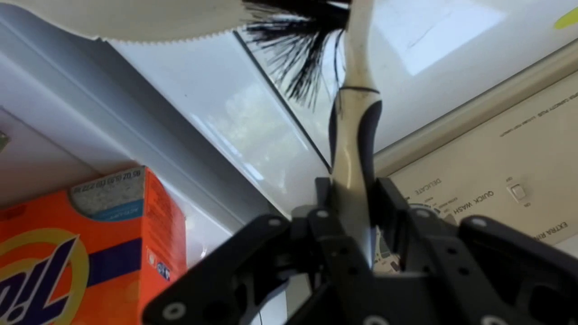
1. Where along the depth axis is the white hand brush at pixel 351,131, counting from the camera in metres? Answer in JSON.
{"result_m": 0.156}
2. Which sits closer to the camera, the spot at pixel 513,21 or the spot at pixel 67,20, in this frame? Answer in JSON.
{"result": "spot at pixel 67,20"}
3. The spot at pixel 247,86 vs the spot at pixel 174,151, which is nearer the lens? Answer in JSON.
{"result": "spot at pixel 247,86"}
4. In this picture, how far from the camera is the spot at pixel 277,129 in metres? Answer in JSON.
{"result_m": 0.351}
